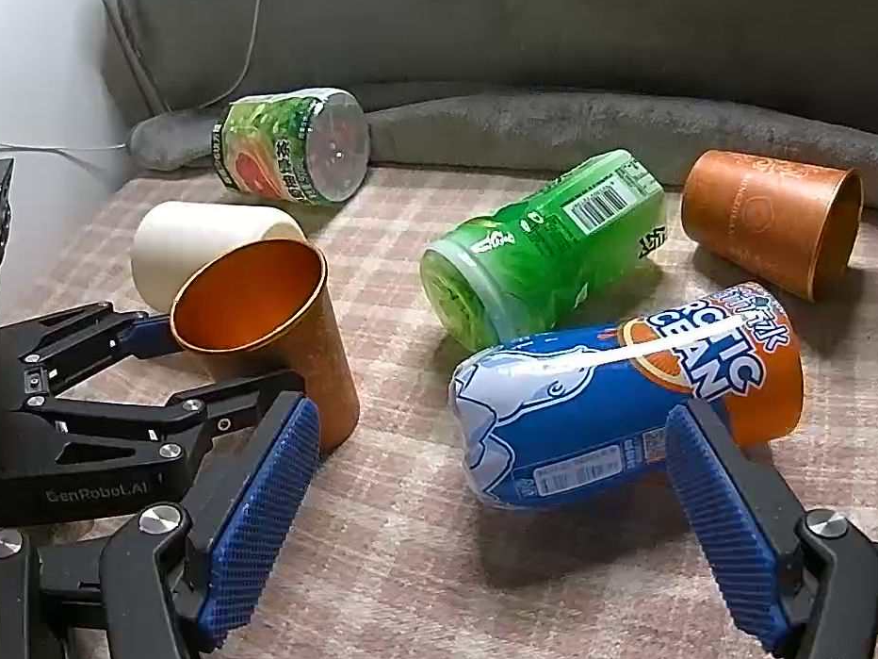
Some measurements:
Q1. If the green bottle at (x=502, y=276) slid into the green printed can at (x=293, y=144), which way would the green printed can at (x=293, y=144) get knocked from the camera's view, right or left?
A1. left

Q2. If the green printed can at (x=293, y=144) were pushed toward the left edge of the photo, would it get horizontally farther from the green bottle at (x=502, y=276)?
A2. yes

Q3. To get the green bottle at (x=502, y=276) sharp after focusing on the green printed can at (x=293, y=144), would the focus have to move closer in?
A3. yes

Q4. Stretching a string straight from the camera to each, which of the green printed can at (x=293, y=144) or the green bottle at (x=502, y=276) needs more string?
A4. the green printed can

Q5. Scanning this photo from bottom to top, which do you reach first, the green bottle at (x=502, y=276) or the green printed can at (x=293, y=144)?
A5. the green bottle

